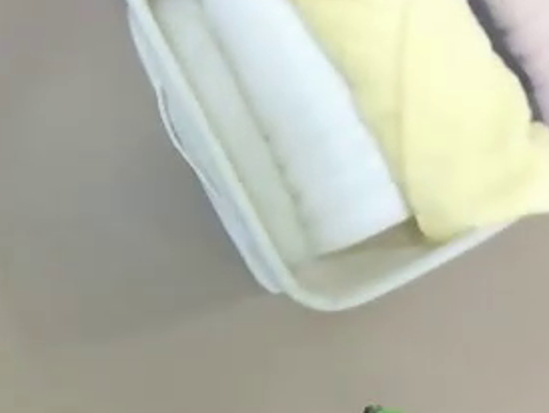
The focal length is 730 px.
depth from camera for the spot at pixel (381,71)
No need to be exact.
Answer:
About 35 centimetres.
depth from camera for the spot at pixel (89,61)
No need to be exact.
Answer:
About 46 centimetres.
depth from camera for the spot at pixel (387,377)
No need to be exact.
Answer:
About 48 centimetres.
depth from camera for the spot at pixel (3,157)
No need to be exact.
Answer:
About 45 centimetres.
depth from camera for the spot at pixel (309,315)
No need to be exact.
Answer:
About 48 centimetres.
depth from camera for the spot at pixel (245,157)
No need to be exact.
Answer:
About 47 centimetres.
